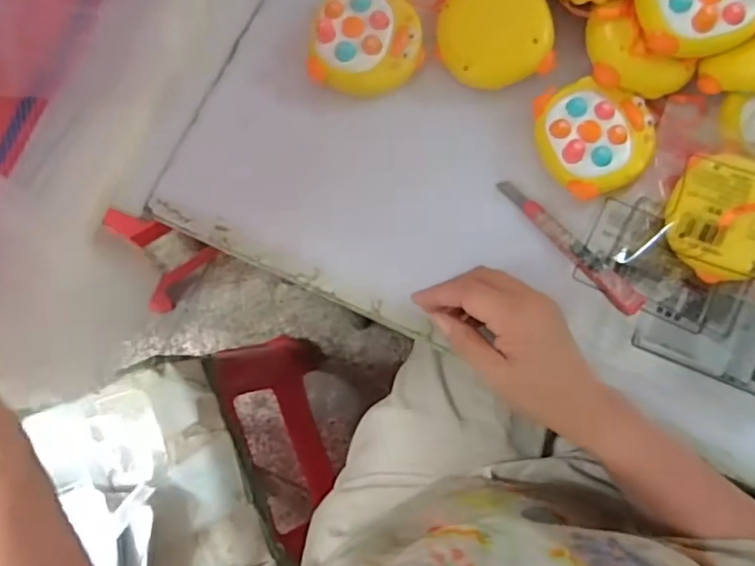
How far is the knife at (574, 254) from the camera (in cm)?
44.9
